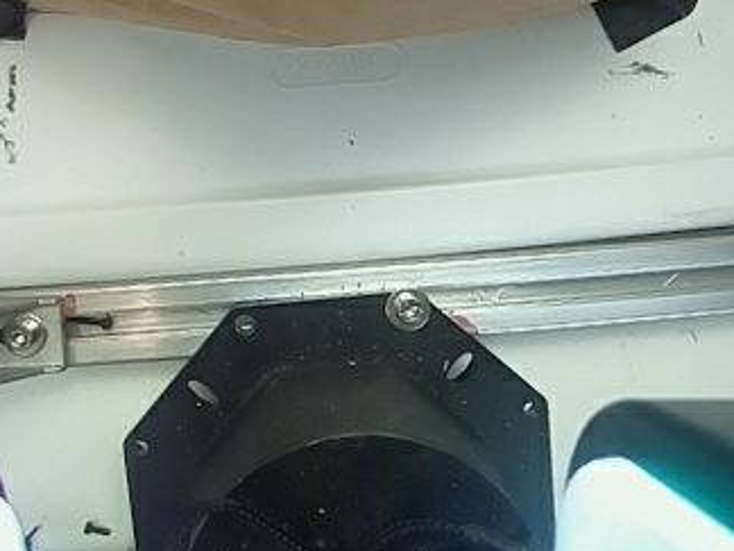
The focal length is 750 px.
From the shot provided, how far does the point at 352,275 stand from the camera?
0.30 metres

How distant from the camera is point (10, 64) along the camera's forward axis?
269 mm

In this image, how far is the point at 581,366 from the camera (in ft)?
1.06

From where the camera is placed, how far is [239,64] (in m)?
0.28

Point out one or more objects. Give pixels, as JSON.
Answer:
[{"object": "metal rail", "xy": [667, 268]}, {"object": "white board", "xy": [327, 143]}]
